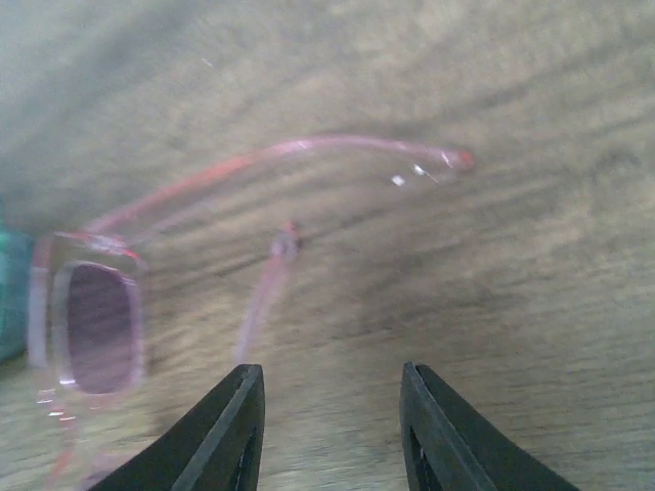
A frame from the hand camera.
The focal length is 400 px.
How distant is pixel [16, 125] from pixel [582, 88]? (Unit: centimeters) Answer in a sentence.
=> The estimated distance from pixel [16, 125] to pixel [582, 88] is 32.6 cm.
So how far away from us is pixel [16, 125] in this picture? (Unit: centimeters) Answer in a sentence.
=> In this image, the depth of pixel [16, 125] is roughly 26.7 cm.
the depth at pixel [552, 222]? (Unit: centimeters) Answer in a sentence.
=> The estimated depth of pixel [552, 222] from the camera is 12.3 cm.
Depth to pixel [128, 404], please. (Unit: centimeters) Answer in a sentence.
=> From the lens, pixel [128, 404] is about 16.5 cm away.
